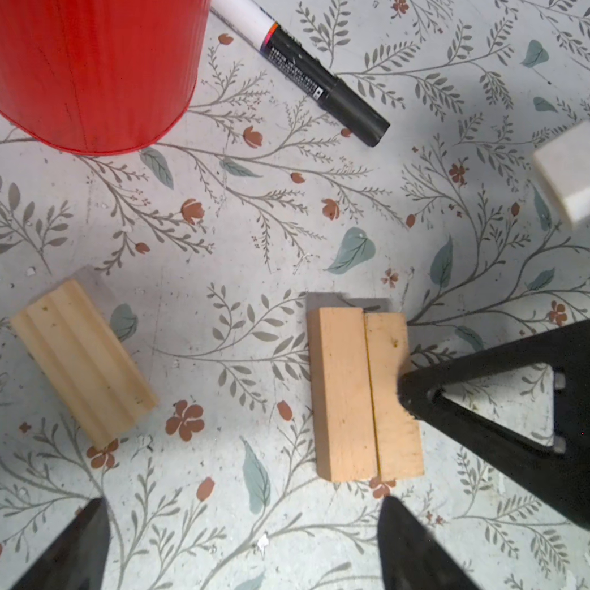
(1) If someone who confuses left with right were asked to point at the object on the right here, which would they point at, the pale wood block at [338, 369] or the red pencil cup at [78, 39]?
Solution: the red pencil cup
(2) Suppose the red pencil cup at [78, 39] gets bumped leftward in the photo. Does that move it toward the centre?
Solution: no
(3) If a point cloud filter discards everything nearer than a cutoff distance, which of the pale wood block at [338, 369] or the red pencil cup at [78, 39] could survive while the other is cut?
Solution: the pale wood block
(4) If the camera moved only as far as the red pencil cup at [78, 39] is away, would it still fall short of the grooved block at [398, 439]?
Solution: yes
